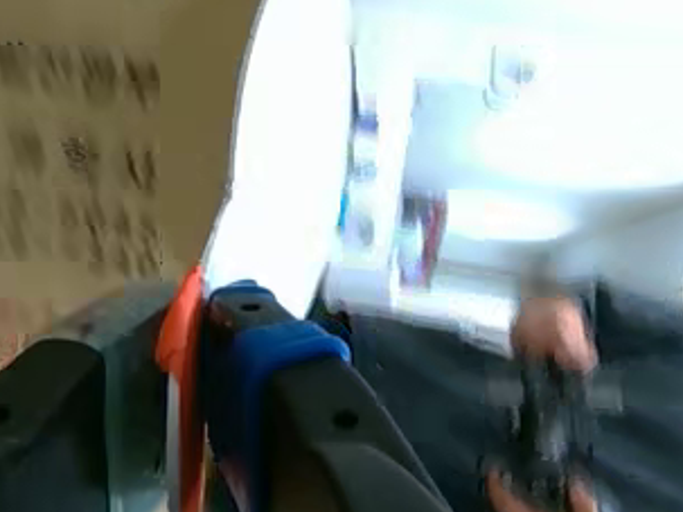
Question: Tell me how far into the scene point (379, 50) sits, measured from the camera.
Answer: approximately 2.64 meters

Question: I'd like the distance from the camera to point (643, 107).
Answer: approximately 2.56 meters

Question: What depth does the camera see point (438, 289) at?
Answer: approximately 2.90 meters

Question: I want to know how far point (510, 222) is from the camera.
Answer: approximately 2.90 meters

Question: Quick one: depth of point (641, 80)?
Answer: approximately 2.57 meters

